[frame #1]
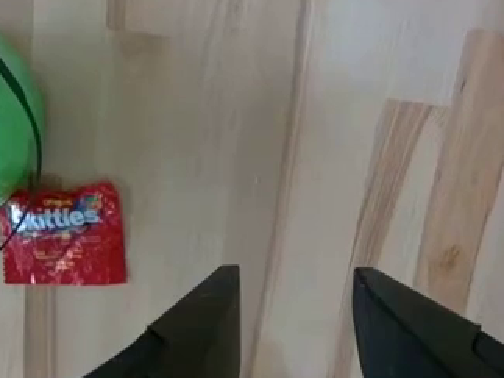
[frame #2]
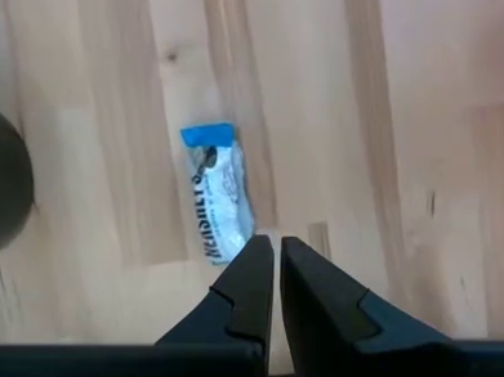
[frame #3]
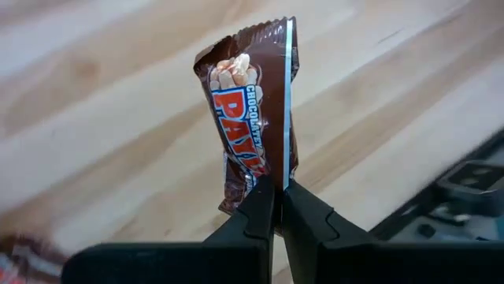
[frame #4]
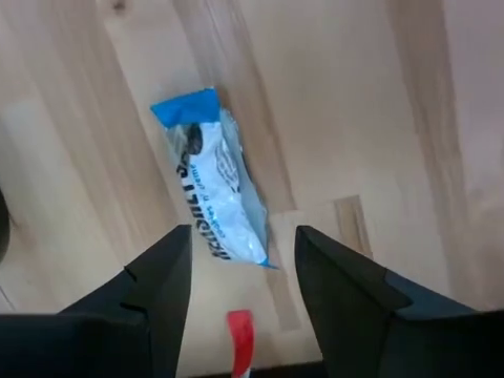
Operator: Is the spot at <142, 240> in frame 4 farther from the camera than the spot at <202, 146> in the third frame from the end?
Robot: No.
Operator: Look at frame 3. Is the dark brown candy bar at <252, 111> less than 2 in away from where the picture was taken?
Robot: No.
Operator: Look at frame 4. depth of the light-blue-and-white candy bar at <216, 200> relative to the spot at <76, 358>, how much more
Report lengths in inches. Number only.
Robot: 4.5
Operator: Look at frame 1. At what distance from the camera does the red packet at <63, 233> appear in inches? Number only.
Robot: 13.0
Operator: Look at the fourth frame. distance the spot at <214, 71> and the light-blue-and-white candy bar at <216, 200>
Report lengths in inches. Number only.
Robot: 2.2
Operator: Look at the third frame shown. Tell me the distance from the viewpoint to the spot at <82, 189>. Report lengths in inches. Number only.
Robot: 7.7
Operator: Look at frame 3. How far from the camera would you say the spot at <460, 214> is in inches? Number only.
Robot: 9.0
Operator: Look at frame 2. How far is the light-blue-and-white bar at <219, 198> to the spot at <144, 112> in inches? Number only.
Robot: 2.8
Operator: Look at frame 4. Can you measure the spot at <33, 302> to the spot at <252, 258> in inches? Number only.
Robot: 5.8
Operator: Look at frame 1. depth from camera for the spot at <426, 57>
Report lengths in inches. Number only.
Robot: 12.3
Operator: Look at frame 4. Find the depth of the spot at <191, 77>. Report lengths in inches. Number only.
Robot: 5.8
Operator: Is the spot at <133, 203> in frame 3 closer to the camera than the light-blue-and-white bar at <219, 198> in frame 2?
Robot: Yes.
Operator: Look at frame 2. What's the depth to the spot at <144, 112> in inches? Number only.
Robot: 9.9
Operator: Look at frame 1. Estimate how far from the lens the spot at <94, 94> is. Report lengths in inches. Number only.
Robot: 12.5
